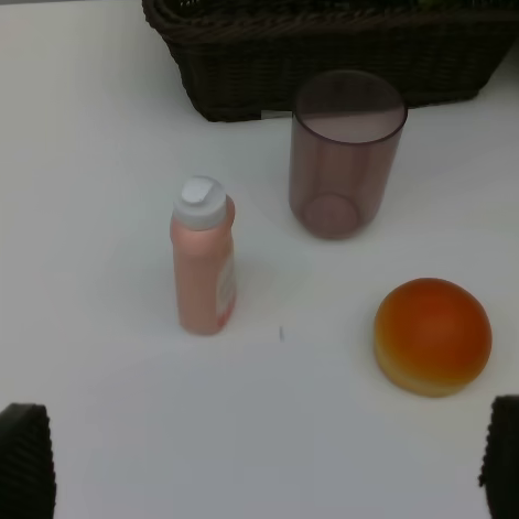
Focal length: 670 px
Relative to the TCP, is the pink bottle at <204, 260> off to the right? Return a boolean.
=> false
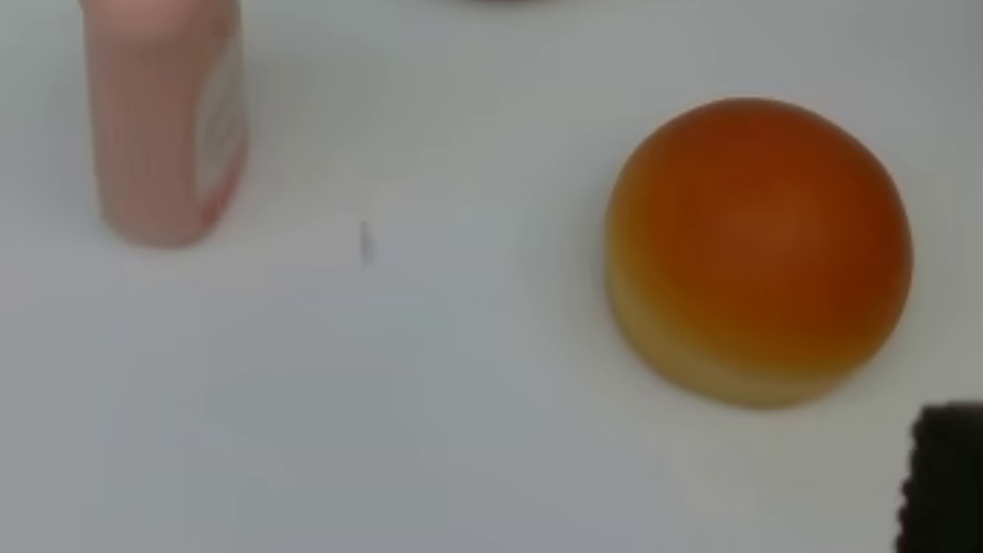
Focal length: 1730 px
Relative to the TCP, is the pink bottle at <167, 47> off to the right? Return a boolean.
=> false
